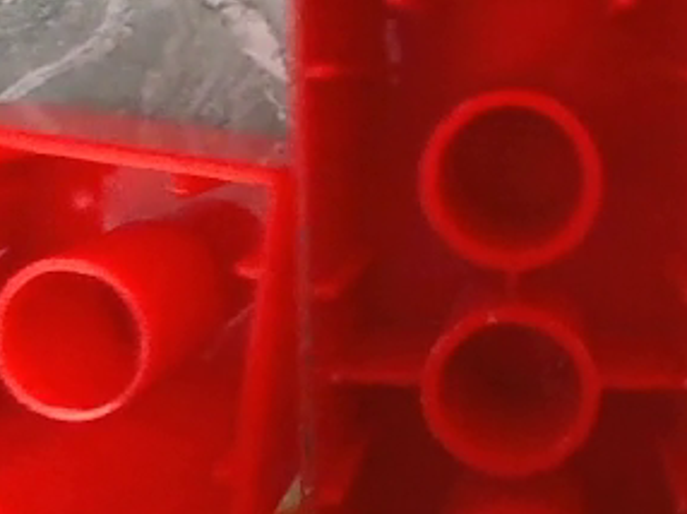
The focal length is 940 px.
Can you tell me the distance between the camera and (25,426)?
3.38 inches

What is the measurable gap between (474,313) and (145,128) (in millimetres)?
34

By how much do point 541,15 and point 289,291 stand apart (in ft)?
0.10

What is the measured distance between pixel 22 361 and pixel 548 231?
42 millimetres

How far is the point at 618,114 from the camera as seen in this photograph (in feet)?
0.25

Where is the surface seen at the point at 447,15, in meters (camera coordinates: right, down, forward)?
(0.009, -0.021, 0.079)

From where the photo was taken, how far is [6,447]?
0.08m

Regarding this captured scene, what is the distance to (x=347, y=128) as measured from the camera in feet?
0.24

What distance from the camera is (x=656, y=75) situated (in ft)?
0.24

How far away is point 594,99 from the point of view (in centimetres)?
7.7

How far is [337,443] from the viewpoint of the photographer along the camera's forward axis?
0.08 m

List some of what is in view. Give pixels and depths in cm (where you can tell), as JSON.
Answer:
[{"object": "square red lego", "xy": [78, 339], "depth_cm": 8.2}, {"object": "long red lego", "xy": [510, 330]}]

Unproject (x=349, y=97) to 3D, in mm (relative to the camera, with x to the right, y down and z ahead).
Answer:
(1, -13, 74)

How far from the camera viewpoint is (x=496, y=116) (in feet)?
0.25
